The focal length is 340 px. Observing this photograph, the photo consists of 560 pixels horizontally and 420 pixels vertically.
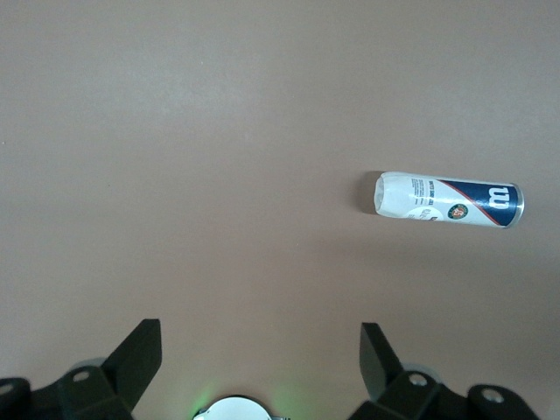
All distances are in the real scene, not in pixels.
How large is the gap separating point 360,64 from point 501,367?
63.4 centimetres

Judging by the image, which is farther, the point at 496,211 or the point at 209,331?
the point at 209,331

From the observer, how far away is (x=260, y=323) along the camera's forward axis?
0.657 m

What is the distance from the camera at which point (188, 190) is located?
60.4cm

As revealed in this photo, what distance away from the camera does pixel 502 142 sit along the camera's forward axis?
567 millimetres

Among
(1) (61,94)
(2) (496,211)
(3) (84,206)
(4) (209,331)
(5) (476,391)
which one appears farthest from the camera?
(4) (209,331)

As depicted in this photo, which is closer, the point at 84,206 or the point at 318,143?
the point at 318,143

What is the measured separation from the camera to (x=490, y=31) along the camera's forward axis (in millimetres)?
529

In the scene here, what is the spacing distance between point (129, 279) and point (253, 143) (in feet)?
1.155

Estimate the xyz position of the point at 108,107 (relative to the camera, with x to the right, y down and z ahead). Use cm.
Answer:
(-29.9, -18.2, 57.6)

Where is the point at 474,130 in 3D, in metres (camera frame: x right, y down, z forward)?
(0.322, -0.139, 0.564)

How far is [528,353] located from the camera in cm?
65.2

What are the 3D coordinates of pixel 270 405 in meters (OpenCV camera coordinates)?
(-0.025, 0.397, 0.698)

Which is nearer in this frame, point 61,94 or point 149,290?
point 61,94

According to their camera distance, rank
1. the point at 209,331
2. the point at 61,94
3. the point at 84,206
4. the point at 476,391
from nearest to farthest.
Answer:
the point at 476,391 < the point at 61,94 < the point at 84,206 < the point at 209,331

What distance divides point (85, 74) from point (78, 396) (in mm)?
615

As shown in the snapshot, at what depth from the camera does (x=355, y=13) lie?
53.0cm

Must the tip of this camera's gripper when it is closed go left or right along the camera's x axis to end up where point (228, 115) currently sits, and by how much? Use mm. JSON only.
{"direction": "left", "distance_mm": 81}

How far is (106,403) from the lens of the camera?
0.085 m

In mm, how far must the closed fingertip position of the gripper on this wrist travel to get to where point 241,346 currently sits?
548

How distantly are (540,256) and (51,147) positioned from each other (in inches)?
35.37

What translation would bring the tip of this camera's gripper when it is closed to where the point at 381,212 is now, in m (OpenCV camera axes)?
(0.169, -0.065, 0.383)

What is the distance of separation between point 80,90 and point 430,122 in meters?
0.593

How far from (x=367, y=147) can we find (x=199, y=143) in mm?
288

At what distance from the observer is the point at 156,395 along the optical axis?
0.703 m

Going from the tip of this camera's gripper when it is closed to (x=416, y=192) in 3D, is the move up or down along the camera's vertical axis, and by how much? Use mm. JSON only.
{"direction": "up", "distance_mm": 96}

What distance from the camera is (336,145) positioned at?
1.897 ft
